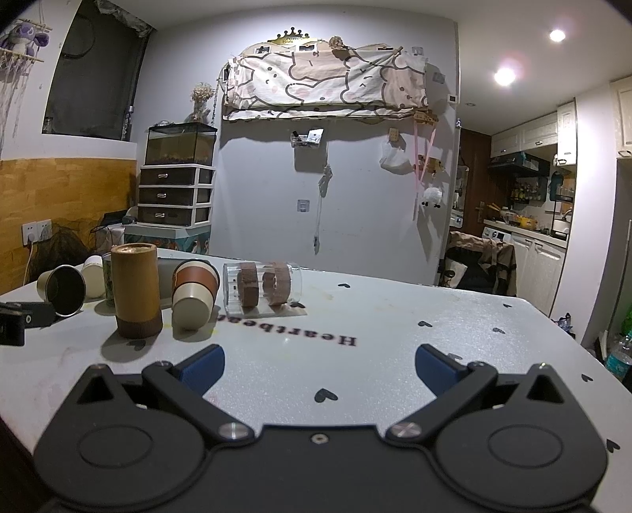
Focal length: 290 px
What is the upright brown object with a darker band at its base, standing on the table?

It is a brown cylindrical container.

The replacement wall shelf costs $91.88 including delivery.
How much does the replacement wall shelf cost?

$91.88

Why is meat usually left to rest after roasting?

So it keeps its juices

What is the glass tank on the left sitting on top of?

A small drawer unit

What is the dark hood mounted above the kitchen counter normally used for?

Drawing away cooking smoke and steam

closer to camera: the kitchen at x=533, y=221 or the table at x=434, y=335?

table

